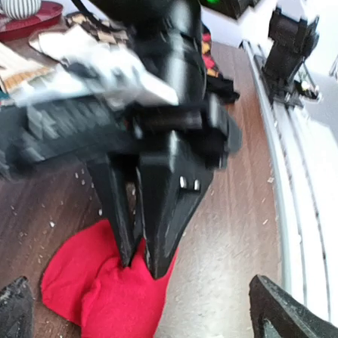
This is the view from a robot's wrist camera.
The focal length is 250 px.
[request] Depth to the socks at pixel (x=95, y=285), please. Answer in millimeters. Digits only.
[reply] 144
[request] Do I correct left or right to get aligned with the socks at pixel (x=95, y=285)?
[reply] left
